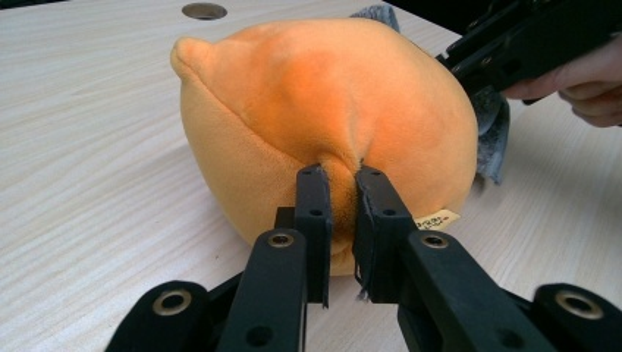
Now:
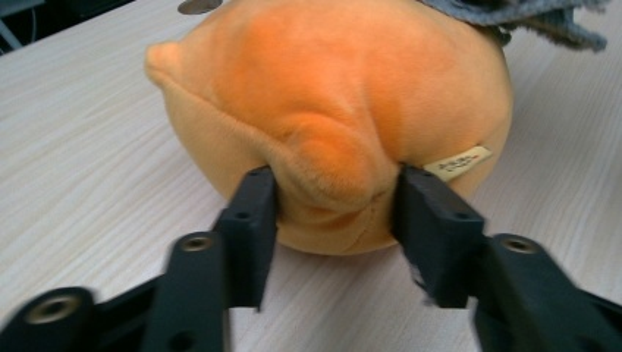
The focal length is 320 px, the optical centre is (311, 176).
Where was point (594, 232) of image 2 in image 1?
[514, 283]
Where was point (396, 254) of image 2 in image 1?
[353, 277]
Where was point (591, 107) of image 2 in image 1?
[528, 180]
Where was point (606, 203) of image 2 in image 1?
[527, 260]
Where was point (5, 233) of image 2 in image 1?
out of view
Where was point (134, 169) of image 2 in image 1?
[117, 156]
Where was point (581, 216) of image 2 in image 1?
[507, 268]
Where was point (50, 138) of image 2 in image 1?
[30, 108]
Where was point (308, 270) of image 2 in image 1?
hidden
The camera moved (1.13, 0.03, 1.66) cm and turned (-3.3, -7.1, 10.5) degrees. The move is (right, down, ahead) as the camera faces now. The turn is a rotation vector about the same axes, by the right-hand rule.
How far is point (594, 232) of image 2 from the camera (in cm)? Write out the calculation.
Same point in image 1: (514, 283)
Lens distortion: small
Without the rotation = (514, 283) rotated by (3.3, 7.1, -10.5) degrees = (587, 227)
Parallax in x = 587 - 594 = -7 px, too small to triangulate
Depth ≈ 14.8 cm
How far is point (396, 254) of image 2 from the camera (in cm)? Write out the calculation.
Same point in image 1: (353, 277)
Lens distortion: small
Without the rotation = (353, 277) rotated by (3.3, 7.1, -10.5) degrees = (409, 247)
Parallax in x = 409 - 396 = 13 px
Pixels from centre = 409 - 311 = 98 px
Depth = (focal length * move right - pixels from centre * move ahead) / parallax = (320 * 1.13 - 98 * 1.66) / 13 = (361.6 - 162.68) / 13 = 198.92 / 13 = 15.3 cm
